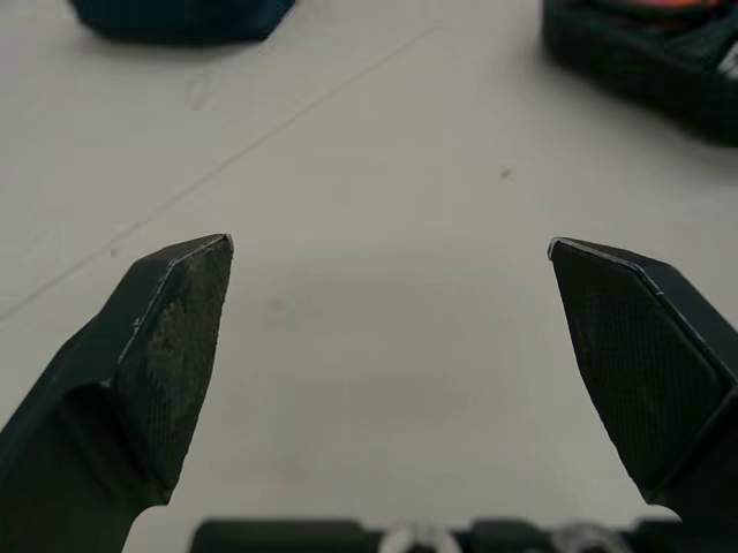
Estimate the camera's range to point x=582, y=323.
~0.087 m

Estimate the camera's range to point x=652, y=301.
~0.066 m

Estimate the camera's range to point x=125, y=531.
~0.063 m

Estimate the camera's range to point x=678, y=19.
~0.241 m

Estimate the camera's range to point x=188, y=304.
~0.074 m

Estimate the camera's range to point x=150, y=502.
~0.068 m

